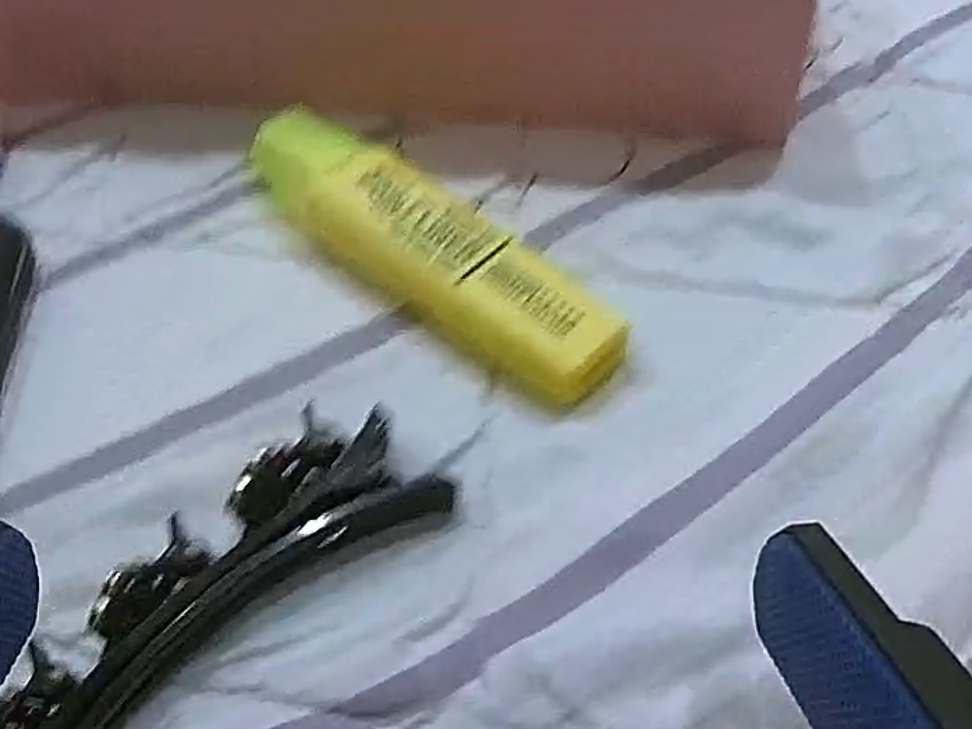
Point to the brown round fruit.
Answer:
No brown round fruit in view, so I can't say.
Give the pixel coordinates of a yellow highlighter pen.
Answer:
<433, 254>
